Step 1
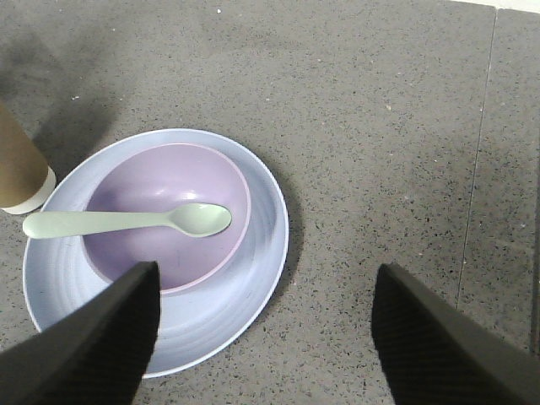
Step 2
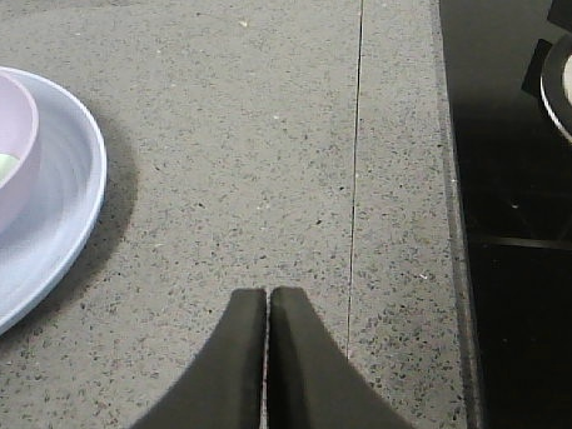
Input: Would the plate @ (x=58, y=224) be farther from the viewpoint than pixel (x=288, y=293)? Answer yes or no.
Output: Yes
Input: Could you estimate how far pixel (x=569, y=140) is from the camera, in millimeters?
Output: 386
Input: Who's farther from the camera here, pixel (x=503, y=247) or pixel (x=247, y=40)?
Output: pixel (x=247, y=40)
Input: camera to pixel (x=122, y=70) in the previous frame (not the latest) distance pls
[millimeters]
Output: 510
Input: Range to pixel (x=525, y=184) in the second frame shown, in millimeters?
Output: 366
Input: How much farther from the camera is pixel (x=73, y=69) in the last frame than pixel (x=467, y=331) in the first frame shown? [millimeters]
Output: 364
